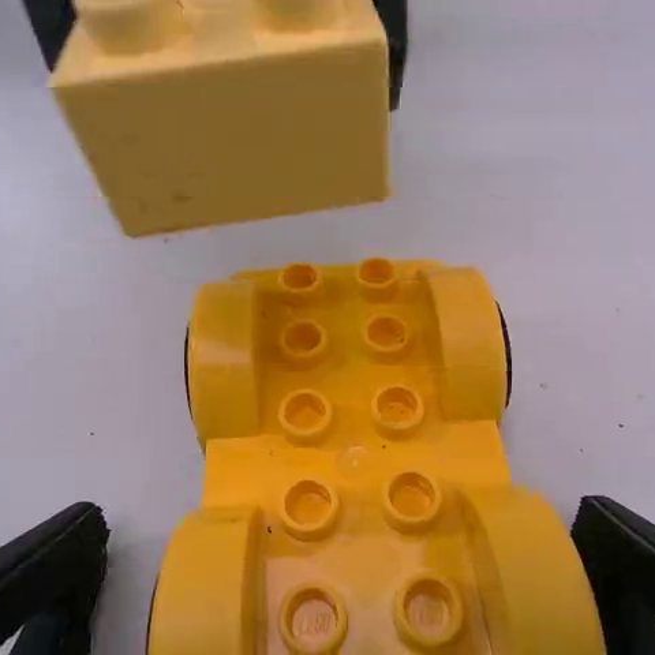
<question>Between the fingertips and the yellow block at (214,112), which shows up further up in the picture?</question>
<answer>The yellow block at (214,112).</answer>
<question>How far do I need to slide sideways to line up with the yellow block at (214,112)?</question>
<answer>Left by 0.5 inches.</answer>
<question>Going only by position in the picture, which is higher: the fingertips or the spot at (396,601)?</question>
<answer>The fingertips.</answer>
